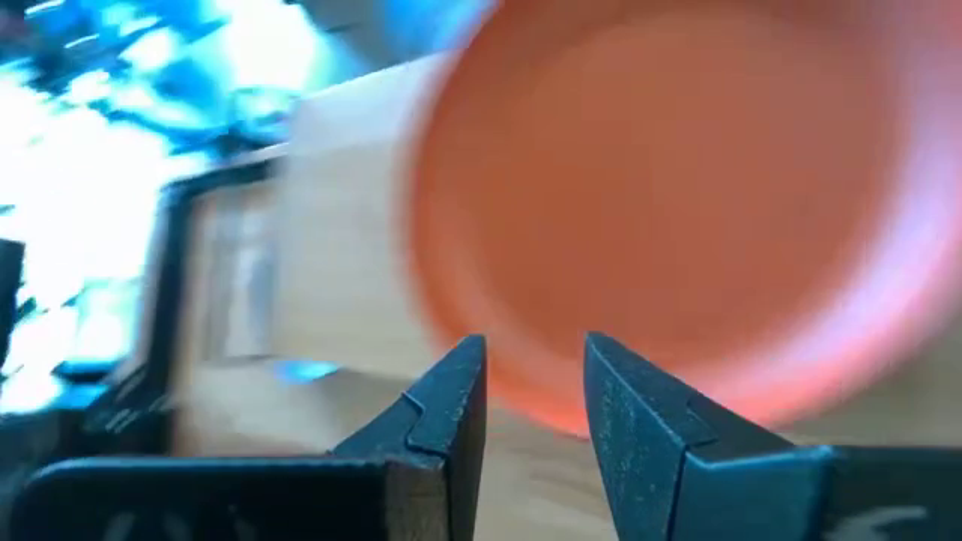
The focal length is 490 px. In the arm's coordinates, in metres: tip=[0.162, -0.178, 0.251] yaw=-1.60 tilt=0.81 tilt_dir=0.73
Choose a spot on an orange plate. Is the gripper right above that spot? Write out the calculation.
Orange plate: at (686, 190)
Spot straight below the gripper: (672, 360)
Gap right in the image ≈ 0.010 m
Gap up in the image ≈ 0.068 m
Image right, in the arm's axes = (cos(yaw), sin(yaw)) = (cos(-1.60), sin(-1.60)) = (-0.029, -1.000)
Image up, in the arm's axes = (-sin(yaw), cos(yaw)) = (1.000, -0.029)
Move = gap right × image right + gap up × image up = 0.010 × (-0.029, -1.000) + 0.068 × (1.000, -0.029) = (0.068, -0.012) m
Goal = tip + move = (0.162, -0.178) + (0.068, -0.012) = (0.230, -0.190) m
Distance to move = √(0.068² + (-0.012)²) = 0.069 m
Lined up (within 0.02 m)? 0.069 ≥ 0.02, so no
